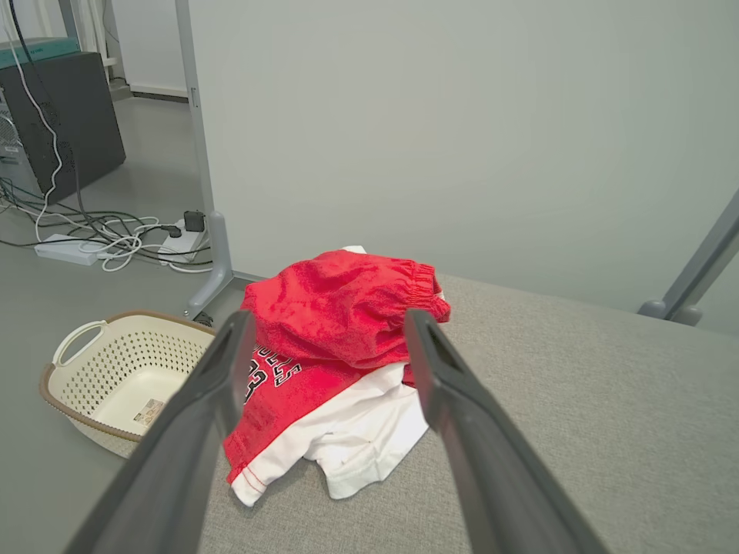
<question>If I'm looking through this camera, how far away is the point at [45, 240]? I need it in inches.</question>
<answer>around 44.5in</answer>
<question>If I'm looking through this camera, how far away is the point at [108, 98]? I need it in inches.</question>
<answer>around 56.3in</answer>
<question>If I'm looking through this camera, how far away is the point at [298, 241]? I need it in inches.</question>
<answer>around 34.2in</answer>
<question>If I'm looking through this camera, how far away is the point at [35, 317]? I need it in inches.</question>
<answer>around 34.8in</answer>
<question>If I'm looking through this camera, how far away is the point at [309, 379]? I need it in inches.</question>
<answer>around 12.0in</answer>
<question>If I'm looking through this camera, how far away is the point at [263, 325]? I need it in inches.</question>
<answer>around 12.5in</answer>
